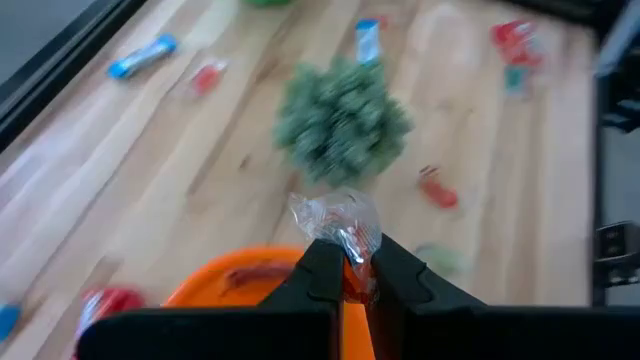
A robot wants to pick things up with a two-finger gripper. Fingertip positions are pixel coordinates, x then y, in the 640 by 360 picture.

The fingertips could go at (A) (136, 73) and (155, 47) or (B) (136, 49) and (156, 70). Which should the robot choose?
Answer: B

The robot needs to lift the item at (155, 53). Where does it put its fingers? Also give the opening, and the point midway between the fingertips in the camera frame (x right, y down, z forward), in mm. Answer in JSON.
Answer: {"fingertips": [[126, 51], [167, 68]], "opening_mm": 70, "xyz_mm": [-254, -178, 464]}

